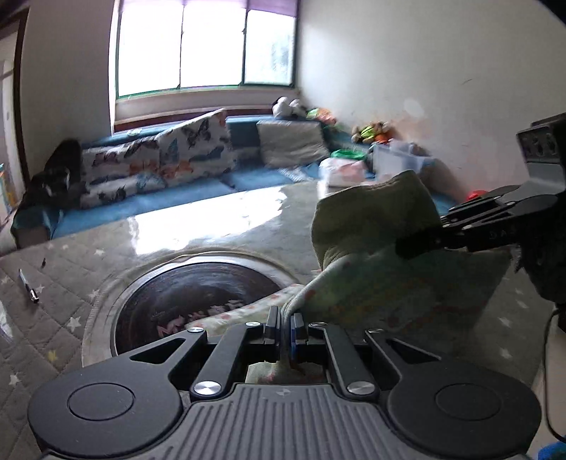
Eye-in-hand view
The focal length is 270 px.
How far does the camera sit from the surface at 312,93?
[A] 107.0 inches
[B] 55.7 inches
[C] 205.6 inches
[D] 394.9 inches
[A] 107.0 inches
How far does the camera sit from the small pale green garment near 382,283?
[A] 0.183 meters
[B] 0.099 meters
[A] 0.183 meters
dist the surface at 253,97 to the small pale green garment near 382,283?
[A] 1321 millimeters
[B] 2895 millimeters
[B] 2895 millimeters
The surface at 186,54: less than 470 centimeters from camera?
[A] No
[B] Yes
[B] Yes
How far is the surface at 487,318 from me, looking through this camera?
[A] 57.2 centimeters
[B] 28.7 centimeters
[B] 28.7 centimeters
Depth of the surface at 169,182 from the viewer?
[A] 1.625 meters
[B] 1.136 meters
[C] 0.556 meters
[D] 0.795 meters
[A] 1.625 meters
